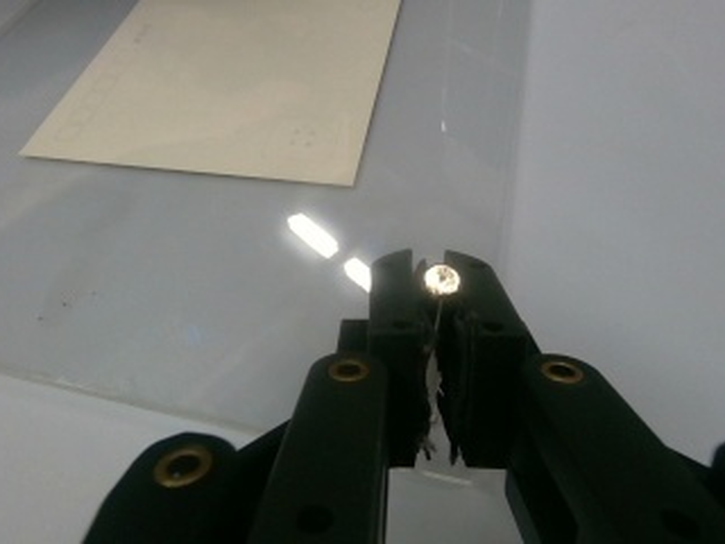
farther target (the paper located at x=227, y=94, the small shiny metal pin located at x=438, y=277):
The paper.
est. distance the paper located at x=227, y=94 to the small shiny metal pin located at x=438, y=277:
15.8 cm.
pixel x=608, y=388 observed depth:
6.8 cm.
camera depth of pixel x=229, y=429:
13.5 cm.
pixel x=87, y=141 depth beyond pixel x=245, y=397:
6.2 cm.
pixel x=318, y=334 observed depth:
14.9 cm.
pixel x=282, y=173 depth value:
18.4 cm.
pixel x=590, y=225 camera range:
16.3 cm.
